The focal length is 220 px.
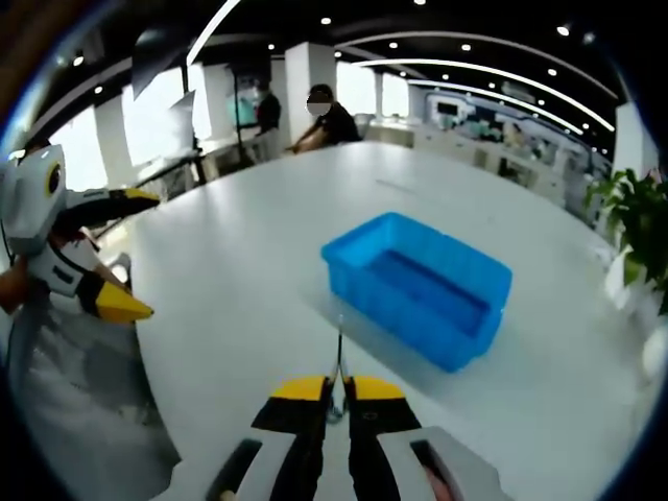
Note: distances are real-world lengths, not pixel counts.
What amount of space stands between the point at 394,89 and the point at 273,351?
6.21 metres

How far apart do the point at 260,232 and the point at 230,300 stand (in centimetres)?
14.8

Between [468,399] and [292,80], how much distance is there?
14.318 ft

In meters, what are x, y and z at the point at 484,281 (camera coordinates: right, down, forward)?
(0.164, 0.016, 0.206)

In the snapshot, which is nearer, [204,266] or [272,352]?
[272,352]

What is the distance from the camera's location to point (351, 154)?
77.8 centimetres

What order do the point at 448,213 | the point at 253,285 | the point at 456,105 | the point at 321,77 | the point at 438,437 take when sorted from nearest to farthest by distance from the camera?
the point at 438,437, the point at 253,285, the point at 448,213, the point at 321,77, the point at 456,105

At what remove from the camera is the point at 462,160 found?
6.425 feet

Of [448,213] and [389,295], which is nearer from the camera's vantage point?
[389,295]

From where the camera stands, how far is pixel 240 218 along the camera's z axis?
1.285ft

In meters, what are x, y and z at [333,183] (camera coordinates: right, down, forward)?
(-0.008, -0.205, 0.518)

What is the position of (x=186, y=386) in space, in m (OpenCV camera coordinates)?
(-0.140, 0.112, 0.149)

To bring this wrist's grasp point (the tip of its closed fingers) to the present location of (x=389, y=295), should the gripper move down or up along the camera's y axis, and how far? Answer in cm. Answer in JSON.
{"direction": "up", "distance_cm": 3.8}

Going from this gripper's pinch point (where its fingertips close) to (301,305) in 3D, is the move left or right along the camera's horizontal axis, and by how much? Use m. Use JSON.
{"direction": "left", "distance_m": 0.041}

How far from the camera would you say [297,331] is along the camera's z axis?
0.671 feet

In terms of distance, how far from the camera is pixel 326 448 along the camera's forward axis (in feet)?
0.40

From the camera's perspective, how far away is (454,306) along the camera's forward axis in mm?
216

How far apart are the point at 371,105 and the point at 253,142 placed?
3775 mm

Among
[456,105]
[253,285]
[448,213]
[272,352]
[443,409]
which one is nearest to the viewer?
[443,409]

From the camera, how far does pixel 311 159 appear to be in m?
0.73

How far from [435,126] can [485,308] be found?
5.39m

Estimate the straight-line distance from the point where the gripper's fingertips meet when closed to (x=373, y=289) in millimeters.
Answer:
77

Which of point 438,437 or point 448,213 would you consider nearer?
point 438,437

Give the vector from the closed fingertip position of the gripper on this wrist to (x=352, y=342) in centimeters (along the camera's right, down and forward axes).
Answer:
(1.0, 0.8, 6.8)

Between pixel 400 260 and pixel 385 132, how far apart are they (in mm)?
3390

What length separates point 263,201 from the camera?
0.45m

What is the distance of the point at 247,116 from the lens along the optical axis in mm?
1361
